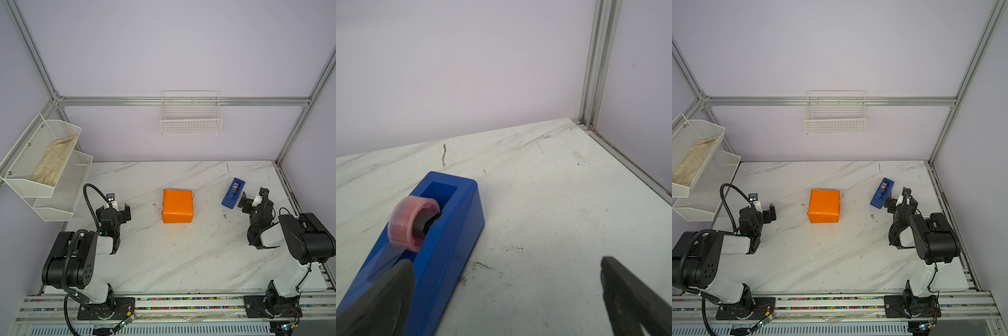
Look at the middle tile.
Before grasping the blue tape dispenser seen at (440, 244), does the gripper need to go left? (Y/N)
Y
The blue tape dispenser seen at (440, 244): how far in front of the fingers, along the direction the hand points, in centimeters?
About 4.5 cm along the axis.
